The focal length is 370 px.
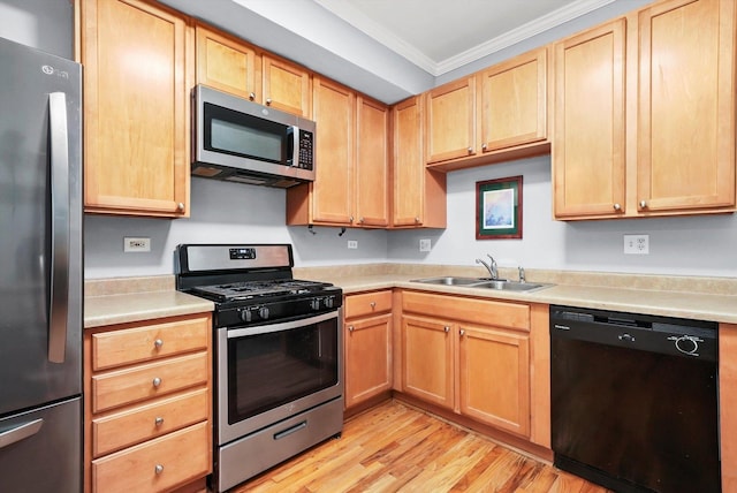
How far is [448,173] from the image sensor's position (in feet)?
10.0

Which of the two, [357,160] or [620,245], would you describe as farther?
[357,160]

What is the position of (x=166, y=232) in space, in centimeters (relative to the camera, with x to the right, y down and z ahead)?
(-117, -8, 212)

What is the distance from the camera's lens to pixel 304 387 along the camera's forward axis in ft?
6.66

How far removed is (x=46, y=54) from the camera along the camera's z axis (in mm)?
1177

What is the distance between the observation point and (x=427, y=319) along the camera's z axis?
2434 mm

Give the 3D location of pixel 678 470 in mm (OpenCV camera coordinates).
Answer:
(1286, 928, 1521)

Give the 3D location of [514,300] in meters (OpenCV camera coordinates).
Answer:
(0.80, 0.29, 2.01)

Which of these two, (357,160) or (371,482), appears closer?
(371,482)

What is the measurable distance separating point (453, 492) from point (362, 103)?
2.54 meters

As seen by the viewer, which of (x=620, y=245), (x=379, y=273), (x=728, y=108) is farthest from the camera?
(x=379, y=273)

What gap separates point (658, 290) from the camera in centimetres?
206

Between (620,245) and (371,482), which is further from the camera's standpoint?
(620,245)

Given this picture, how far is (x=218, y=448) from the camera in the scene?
1690mm

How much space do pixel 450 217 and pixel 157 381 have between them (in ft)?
7.64

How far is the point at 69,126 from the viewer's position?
4.00ft

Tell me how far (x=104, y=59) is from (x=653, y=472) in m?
3.04

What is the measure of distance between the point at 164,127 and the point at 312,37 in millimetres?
985

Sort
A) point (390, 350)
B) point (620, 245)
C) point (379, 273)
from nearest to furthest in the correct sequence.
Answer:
1. point (620, 245)
2. point (390, 350)
3. point (379, 273)

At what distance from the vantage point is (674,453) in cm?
153

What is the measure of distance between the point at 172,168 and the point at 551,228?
7.72ft

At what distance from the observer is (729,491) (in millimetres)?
1414

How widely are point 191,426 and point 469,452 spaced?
147 centimetres
